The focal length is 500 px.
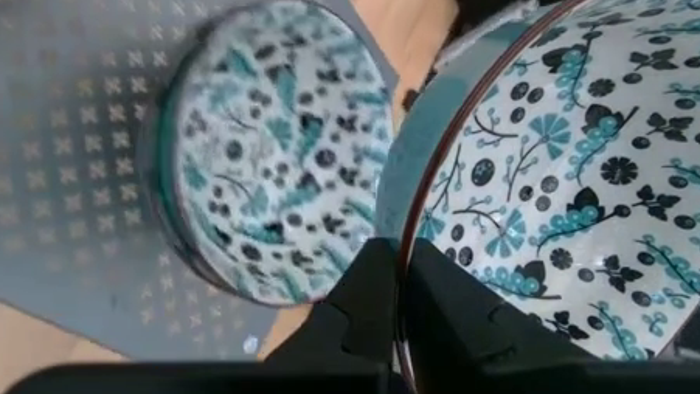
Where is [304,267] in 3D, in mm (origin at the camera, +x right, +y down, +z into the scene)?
(-19, 30, 213)

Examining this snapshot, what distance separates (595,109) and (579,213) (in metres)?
0.036

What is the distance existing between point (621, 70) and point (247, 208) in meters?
0.157

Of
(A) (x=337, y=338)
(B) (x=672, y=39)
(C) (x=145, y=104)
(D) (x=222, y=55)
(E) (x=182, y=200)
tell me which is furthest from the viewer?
(C) (x=145, y=104)

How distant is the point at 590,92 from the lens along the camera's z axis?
0.497ft

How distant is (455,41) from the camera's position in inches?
26.57

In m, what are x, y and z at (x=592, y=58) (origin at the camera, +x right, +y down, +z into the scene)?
(0.070, -0.040, 0.142)

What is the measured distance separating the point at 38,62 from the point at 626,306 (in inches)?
8.79

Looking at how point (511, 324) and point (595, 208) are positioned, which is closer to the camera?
point (511, 324)

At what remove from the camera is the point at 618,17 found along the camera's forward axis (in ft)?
0.413

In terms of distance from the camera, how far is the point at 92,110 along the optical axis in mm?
202

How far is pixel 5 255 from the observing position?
0.606 feet

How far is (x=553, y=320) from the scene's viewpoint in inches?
6.42

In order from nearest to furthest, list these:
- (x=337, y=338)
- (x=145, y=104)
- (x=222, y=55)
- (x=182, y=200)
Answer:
(x=337, y=338), (x=182, y=200), (x=222, y=55), (x=145, y=104)

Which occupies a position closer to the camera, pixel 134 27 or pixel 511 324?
pixel 511 324

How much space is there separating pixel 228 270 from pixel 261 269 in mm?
25

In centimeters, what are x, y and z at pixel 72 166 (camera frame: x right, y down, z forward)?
(-11.0, -1.2, 19.9)

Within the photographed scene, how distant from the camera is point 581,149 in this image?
0.535 ft

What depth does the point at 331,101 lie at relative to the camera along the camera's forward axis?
0.773ft

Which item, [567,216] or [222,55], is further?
[222,55]

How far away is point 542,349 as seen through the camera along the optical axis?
62 mm

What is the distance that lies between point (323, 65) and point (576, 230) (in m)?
0.125

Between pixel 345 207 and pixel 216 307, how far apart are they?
0.084 meters
